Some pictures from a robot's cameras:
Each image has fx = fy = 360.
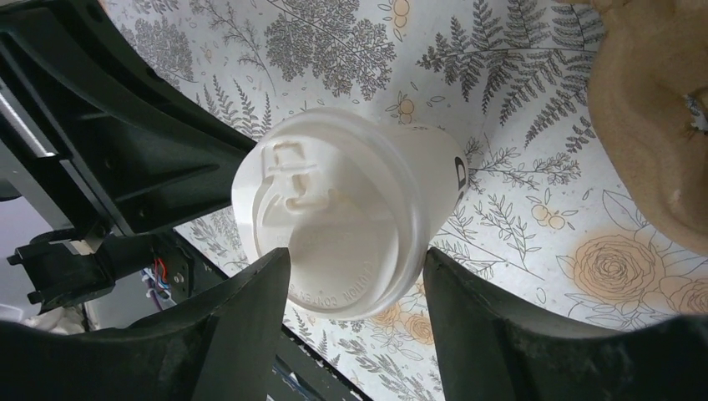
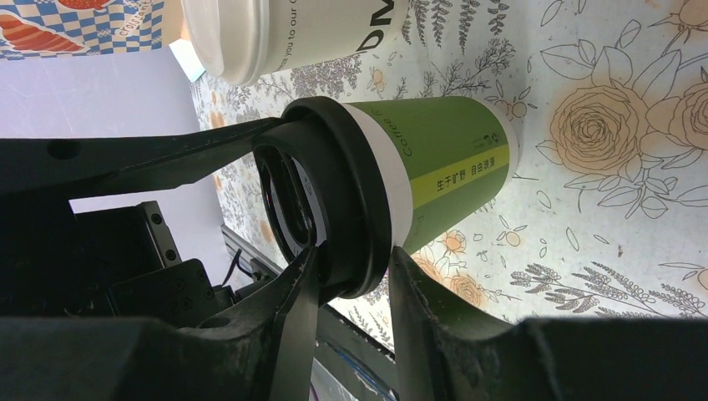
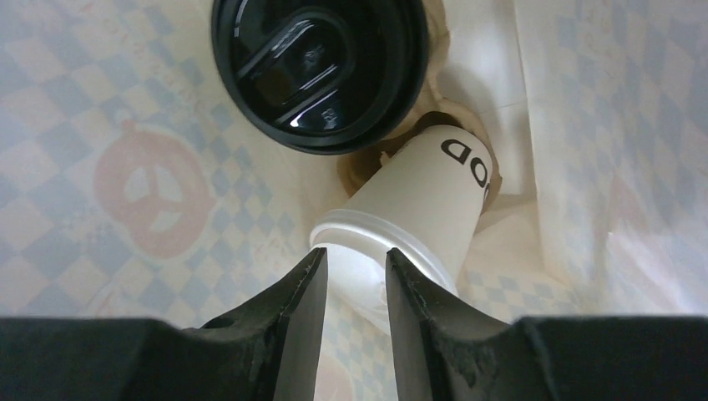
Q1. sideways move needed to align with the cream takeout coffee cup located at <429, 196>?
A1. About 4 cm right, I think.

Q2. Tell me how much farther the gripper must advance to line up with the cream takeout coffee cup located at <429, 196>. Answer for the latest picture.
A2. Close to 5 cm.

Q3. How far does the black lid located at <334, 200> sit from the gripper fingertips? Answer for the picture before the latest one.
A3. The fingertips are 3 cm from the black lid located at <334, 200>.

